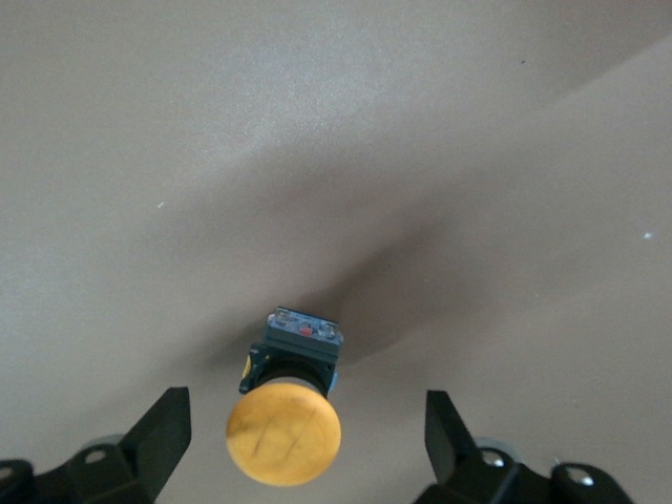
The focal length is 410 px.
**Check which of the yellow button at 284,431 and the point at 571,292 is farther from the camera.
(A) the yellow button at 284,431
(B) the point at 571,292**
(B) the point at 571,292

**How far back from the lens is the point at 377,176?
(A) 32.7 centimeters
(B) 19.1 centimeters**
(B) 19.1 centimeters

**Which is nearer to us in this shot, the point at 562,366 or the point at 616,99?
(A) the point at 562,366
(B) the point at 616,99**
(B) the point at 616,99

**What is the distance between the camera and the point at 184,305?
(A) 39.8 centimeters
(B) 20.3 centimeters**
(B) 20.3 centimeters

